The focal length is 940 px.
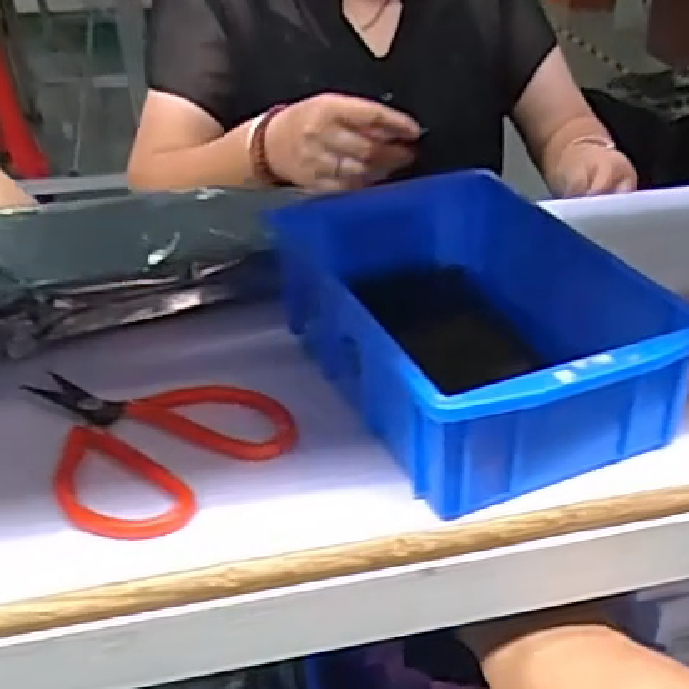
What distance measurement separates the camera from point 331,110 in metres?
0.735

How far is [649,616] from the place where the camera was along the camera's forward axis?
52.2 centimetres

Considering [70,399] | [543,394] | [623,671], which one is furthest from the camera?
[70,399]

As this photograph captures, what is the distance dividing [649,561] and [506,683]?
151mm

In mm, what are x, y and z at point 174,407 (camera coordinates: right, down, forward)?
(-76, 29, 433)

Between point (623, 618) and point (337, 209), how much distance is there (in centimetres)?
28.2

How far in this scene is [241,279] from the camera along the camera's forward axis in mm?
510

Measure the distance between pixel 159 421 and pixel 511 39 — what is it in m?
0.758

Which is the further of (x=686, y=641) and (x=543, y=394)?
(x=686, y=641)

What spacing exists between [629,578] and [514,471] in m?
0.197

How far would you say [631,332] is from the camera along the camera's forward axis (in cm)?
41.9

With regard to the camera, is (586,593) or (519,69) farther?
(519,69)

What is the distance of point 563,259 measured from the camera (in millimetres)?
458

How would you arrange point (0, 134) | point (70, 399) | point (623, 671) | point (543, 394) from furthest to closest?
point (0, 134) > point (70, 399) > point (623, 671) > point (543, 394)

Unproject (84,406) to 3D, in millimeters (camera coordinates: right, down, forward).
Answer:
(-117, 29, 440)

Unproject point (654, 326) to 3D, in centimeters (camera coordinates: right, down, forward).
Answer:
(13.6, -0.8, 40.2)

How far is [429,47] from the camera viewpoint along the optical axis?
1007mm

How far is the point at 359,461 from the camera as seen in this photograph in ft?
1.377

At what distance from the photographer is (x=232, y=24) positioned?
96.8 centimetres

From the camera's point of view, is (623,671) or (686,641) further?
(686,641)

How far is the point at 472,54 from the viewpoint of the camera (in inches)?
40.59

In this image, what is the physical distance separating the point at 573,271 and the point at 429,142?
0.620 meters

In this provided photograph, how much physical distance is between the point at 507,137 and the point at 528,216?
65.0 cm
